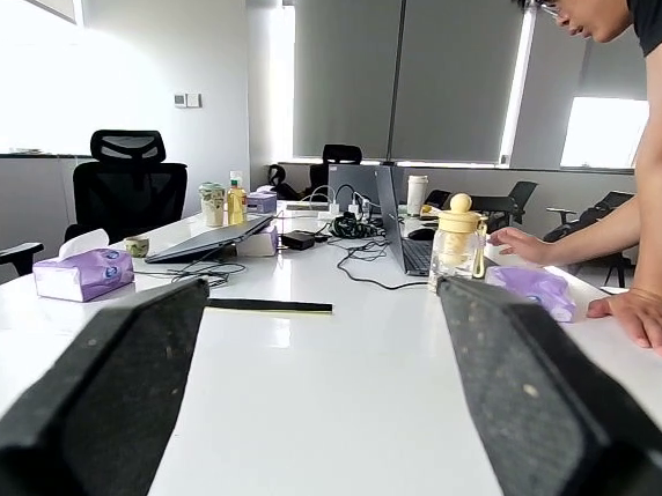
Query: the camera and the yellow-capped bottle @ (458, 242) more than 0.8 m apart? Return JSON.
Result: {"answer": false}
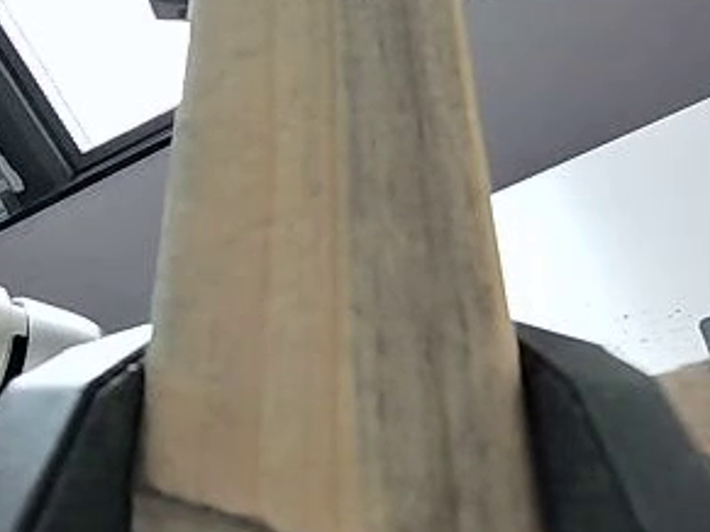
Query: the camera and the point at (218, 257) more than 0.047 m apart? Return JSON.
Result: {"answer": true}
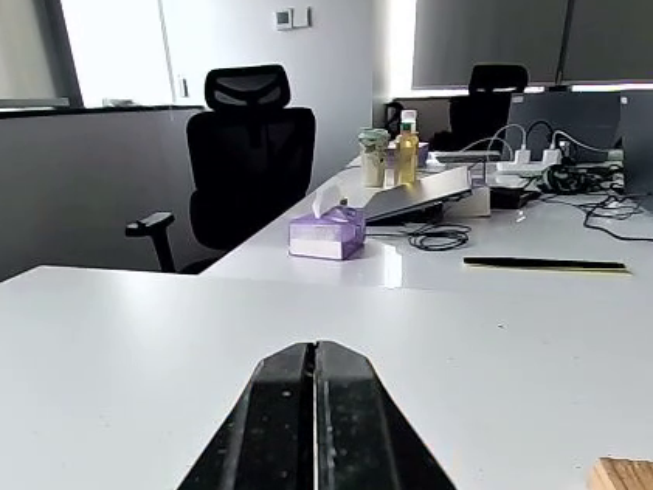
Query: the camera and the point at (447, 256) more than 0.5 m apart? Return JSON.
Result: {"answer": true}
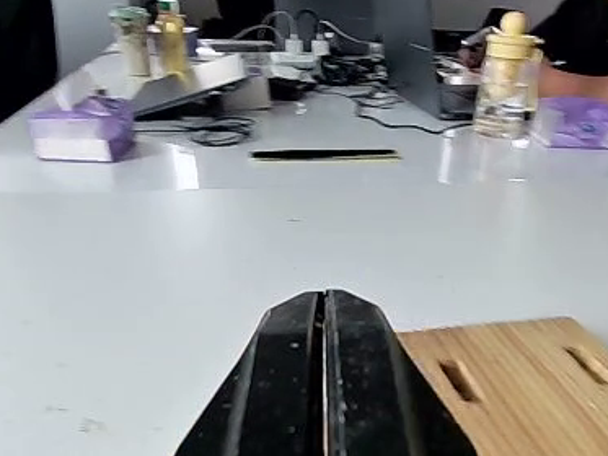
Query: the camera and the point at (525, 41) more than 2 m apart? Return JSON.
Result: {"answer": false}
